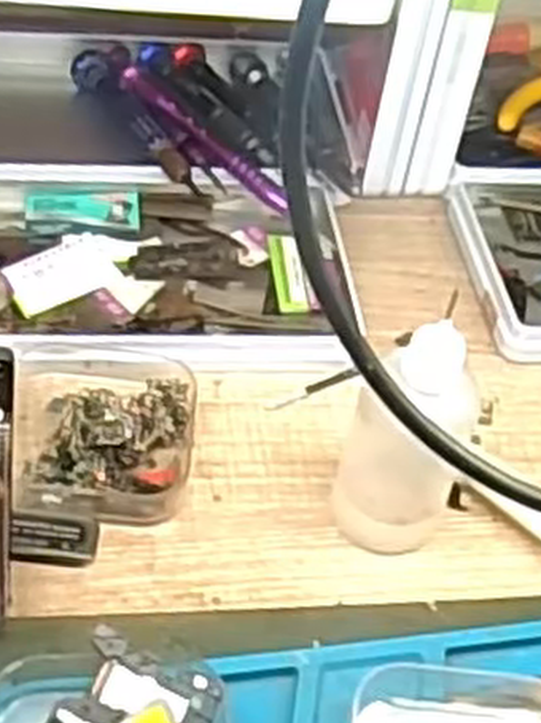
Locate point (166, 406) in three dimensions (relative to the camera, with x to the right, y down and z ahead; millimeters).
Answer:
(-34, 15, 381)

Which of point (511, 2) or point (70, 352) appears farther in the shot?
point (511, 2)

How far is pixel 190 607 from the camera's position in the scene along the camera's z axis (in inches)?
13.66

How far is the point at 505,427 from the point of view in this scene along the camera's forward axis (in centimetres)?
41.5

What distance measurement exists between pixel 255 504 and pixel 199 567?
0.031m

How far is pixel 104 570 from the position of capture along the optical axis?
0.350 metres

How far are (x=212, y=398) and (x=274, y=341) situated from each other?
0.036 m

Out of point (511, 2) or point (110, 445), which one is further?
point (511, 2)

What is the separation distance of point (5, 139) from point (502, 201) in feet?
0.707

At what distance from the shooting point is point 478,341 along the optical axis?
446 millimetres

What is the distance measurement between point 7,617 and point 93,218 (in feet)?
0.586

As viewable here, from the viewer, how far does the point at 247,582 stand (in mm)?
356

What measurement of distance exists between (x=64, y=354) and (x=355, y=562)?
121 millimetres

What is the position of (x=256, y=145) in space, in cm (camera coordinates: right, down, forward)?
(-0.6, -9.0, 47.9)

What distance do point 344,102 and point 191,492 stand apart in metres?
0.219

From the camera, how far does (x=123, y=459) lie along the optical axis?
36.6cm

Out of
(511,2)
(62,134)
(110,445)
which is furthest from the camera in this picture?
(511,2)

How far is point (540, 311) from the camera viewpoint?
0.458m

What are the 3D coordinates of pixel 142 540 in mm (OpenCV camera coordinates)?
(-40, 56, 360)

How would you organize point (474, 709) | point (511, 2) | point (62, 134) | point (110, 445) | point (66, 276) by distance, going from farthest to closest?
point (511, 2), point (62, 134), point (66, 276), point (110, 445), point (474, 709)

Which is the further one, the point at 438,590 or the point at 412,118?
the point at 412,118

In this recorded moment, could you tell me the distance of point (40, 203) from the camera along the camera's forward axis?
45.9 cm

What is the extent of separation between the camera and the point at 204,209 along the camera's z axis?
471 millimetres
